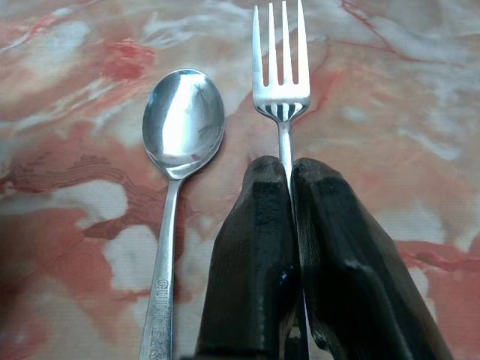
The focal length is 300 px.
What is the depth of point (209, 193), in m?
0.13
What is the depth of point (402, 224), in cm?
11.8
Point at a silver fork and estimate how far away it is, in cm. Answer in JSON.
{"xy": [282, 101], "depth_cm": 13.9}
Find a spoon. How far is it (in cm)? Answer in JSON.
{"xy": [184, 116], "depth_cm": 13.7}
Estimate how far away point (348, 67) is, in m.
0.18
